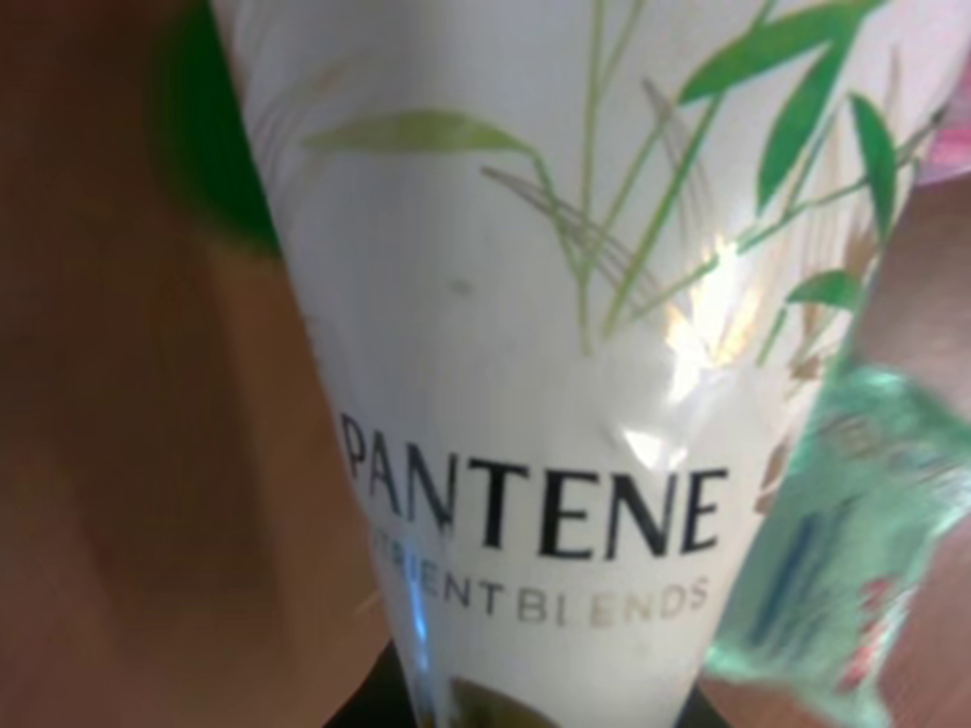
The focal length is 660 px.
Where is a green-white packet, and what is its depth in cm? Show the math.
Location: (897, 466)
Edge pixels: (789, 687), (939, 401)
Apparent span = sqrt((939 - 789)**2 + (687 - 401)**2) = 323 px
Real span ~ 12.3 cm
Distance from the camera = focal length * real span / apparent span = 660 * 12.3 / 323 = 25.1 cm
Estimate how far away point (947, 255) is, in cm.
23.2
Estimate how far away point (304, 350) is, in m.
0.239
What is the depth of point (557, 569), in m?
0.056
